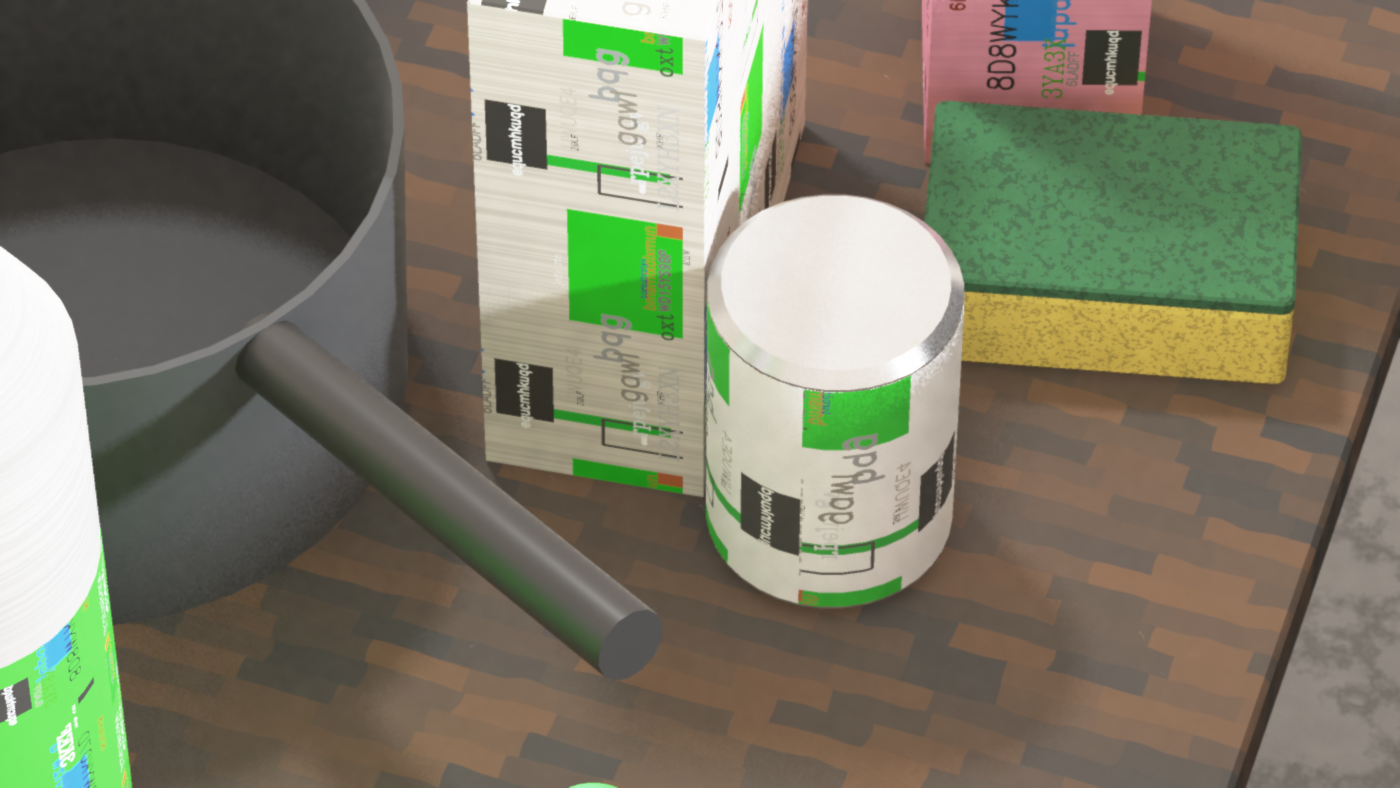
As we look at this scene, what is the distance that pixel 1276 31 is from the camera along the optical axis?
6.284 ft

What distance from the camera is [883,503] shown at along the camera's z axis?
1727 mm

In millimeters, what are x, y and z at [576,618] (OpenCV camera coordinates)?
(-33, 60, 1588)

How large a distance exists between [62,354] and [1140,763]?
0.38m

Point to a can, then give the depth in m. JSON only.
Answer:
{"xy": [832, 399], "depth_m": 1.686}

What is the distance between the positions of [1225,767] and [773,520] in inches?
5.91

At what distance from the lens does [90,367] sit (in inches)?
71.64

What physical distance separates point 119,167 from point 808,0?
23.1 cm

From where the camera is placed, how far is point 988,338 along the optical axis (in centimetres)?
181.6

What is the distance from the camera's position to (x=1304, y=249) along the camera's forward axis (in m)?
1.86

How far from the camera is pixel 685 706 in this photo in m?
1.74

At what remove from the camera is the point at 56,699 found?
158.4 cm

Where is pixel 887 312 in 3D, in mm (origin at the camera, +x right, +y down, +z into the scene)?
(54, -23, 1696)

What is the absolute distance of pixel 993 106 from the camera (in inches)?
72.48

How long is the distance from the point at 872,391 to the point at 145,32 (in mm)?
293

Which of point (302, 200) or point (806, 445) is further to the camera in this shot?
point (302, 200)
